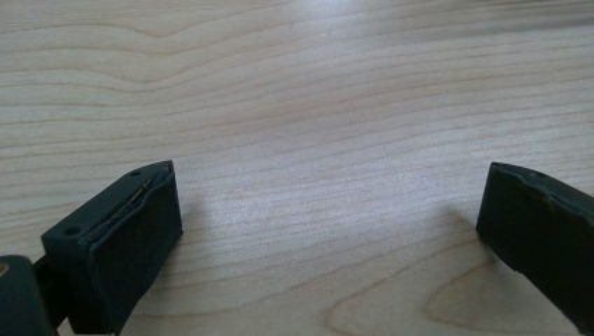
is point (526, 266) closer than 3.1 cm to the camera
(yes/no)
No
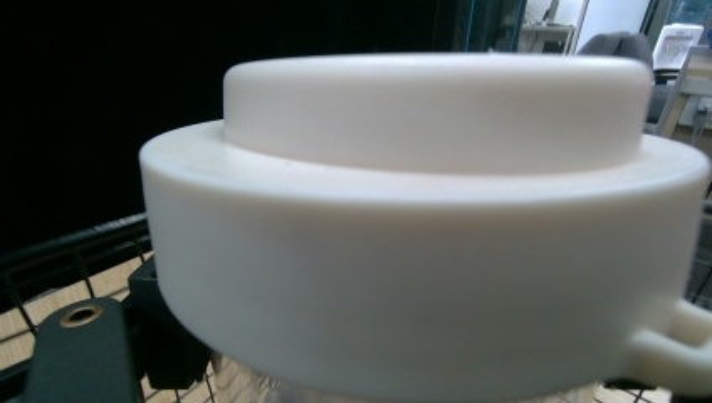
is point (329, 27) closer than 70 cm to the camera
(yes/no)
No
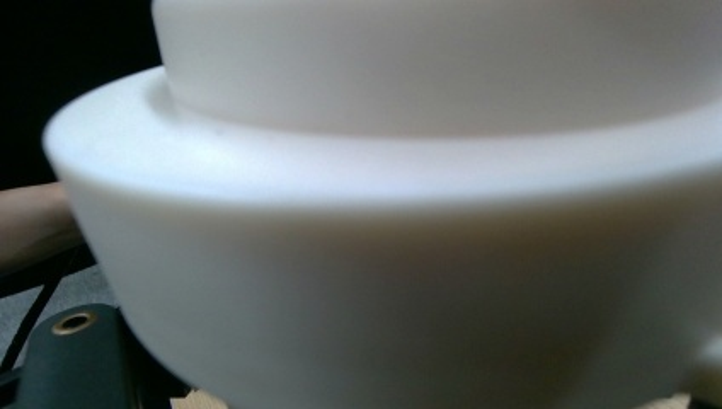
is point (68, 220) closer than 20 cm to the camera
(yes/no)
No
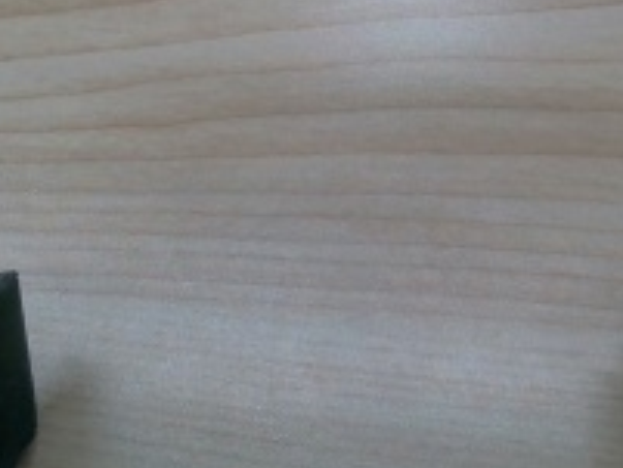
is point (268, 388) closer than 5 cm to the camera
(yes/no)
No
